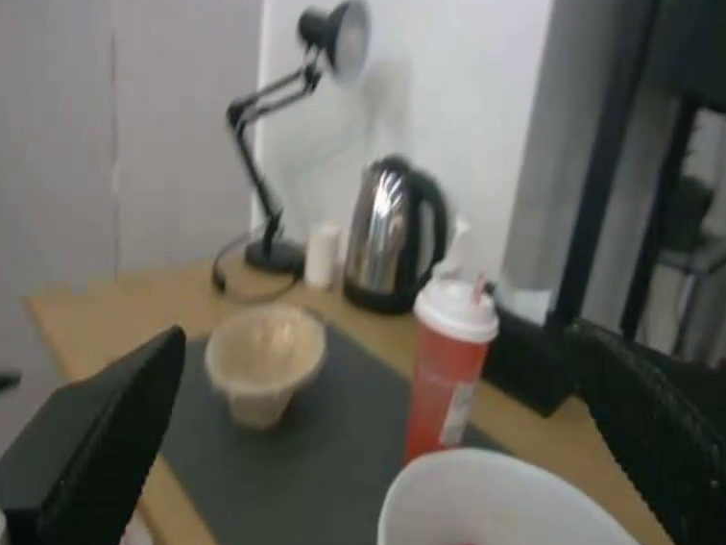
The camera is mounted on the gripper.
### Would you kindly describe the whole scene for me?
A wooden desk with a dark grey mat stands against a pale wall. On it are a black desk lamp, a metal kettle, a beige bowl and a red drink cup with a white lid, while a white bowl sits in the foreground. The image is rather blurry, and dark gripper fingers show at both sides.

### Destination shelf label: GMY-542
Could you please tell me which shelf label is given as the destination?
The destination shelf label is GMY-542.

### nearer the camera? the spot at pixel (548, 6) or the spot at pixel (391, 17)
the spot at pixel (548, 6)

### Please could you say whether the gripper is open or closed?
It is open.

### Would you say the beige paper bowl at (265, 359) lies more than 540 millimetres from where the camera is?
yep

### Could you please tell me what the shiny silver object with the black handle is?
It is an electric kettle with a polished metal body.

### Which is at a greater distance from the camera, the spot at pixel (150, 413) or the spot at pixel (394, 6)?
the spot at pixel (394, 6)

